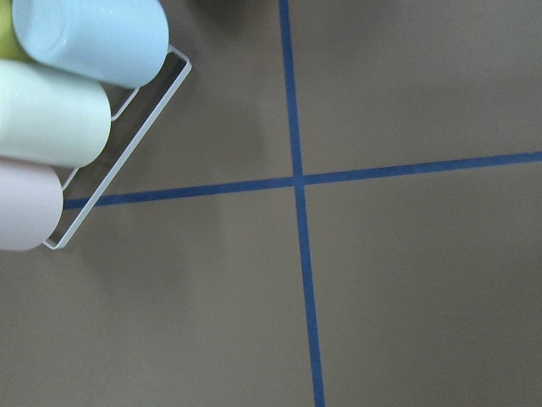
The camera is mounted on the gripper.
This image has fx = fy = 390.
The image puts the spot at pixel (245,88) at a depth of 42 cm.
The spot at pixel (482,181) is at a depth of 41 cm.
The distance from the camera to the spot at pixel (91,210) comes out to 41 cm.
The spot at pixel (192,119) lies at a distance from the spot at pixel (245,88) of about 6 cm.
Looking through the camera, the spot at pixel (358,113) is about 42 cm away.
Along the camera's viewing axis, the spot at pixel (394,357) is 40 cm out.
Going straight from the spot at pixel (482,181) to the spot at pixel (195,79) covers 32 cm.
